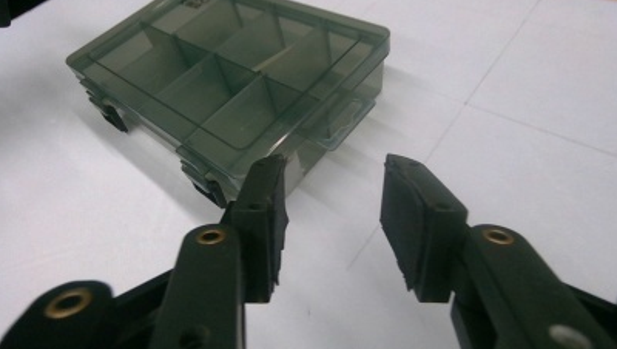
Query: Please report the distance between the lens and point (x=233, y=91). In metres, please. Reply in plain English.
Result: From the lens, point (x=233, y=91) is about 0.25 metres away.
Query: Let me know the depth of point (x=56, y=237). In metres, please. Reply in plain English.
Result: The depth at point (x=56, y=237) is 0.21 metres.
Query: Can you estimate how far point (x=219, y=343) is from point (x=432, y=166) in metres? Reply in plain English.
Result: In the real scene, point (x=432, y=166) and point (x=219, y=343) are separated by 0.18 metres, point to point.
Query: Estimate the distance from the camera to point (x=130, y=314). In metres, please. Reply in plain English.
Result: The picture puts point (x=130, y=314) at a depth of 0.06 metres.
